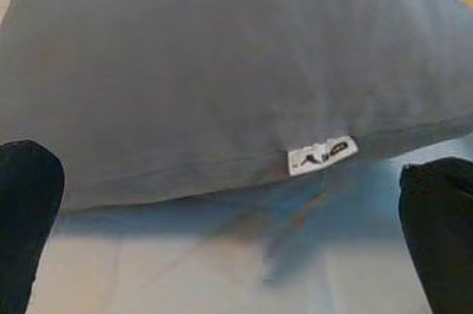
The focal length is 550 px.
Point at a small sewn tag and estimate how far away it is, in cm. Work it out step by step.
Pixel: (324, 153)
Edge pixels: (288, 165), (356, 145)
Span in pixels = sqrt((356 - 288)^2 + (165 - 145)^2) = 71 px
True span: about 3.0 cm
Depth = focal length * true span / span in pixels = 550 * 3.0 / 71 = 23.2 cm
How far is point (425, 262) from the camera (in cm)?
9.1
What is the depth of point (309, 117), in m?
0.23
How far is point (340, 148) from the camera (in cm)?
23.1
